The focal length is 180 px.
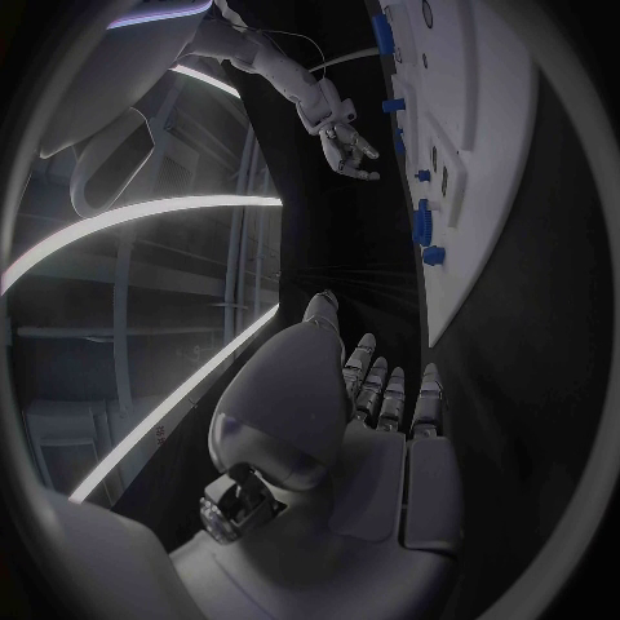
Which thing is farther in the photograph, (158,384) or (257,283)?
(257,283)

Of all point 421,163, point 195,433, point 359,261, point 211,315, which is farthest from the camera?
point 211,315

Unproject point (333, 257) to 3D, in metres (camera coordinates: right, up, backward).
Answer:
(0.152, 0.315, -1.283)

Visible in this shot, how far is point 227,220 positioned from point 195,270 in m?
0.803

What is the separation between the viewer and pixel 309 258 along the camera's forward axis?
1408 mm

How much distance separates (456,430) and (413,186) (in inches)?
11.07

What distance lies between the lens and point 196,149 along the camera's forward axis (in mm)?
1881

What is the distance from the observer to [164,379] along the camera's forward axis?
1.615 meters

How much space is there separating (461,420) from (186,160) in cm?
309.6

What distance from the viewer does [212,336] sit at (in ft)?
7.145

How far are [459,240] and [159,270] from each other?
90.62 inches

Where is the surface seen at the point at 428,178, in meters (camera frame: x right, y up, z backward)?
(0.125, 0.115, -0.148)

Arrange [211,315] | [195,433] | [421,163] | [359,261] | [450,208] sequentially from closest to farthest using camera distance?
[450,208] → [421,163] → [195,433] → [359,261] → [211,315]

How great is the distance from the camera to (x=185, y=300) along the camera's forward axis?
5.971ft

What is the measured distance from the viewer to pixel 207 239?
2065 mm

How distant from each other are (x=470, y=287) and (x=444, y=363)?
0.281 ft

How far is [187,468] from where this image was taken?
1.747 feet

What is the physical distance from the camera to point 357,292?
1.126 meters

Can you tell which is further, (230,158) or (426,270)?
(230,158)

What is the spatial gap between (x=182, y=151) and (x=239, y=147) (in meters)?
1.182

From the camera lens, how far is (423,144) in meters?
0.142

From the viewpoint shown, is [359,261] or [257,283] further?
[257,283]

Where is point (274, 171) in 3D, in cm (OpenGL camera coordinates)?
(-30.9, 89.1, -122.8)
